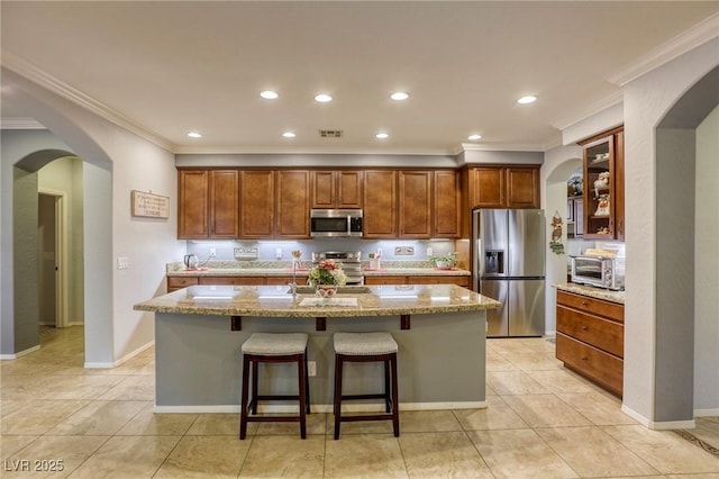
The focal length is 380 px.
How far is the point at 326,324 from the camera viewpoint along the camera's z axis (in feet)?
9.86

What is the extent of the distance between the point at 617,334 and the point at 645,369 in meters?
0.44

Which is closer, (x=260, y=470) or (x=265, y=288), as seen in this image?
(x=260, y=470)

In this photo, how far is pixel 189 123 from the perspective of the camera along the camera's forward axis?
14.0 feet

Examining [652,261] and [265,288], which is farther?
[265,288]

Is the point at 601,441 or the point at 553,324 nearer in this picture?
the point at 601,441

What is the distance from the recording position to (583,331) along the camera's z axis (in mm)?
3633

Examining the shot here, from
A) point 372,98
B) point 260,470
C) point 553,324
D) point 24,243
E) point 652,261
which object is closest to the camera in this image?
point 260,470

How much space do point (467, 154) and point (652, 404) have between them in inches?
140

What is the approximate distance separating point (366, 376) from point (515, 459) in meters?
1.17

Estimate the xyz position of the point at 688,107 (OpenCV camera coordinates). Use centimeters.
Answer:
(224, -90, 257)

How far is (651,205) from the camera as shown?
8.91ft

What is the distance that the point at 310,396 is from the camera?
3012 mm

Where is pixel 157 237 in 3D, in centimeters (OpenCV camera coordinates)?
(-267, -2, 498)

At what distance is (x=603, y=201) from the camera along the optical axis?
12.1 ft

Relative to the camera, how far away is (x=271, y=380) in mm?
3002

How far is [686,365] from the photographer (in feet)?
8.96

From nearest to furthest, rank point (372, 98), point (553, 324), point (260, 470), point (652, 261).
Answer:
point (260, 470) → point (652, 261) → point (372, 98) → point (553, 324)

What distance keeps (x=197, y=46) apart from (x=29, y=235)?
3653 mm

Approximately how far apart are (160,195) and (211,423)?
3.31 metres

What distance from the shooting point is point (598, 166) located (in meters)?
3.86

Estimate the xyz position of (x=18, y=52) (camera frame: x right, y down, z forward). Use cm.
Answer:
(-239, -131, 264)

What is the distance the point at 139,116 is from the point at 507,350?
5049 millimetres
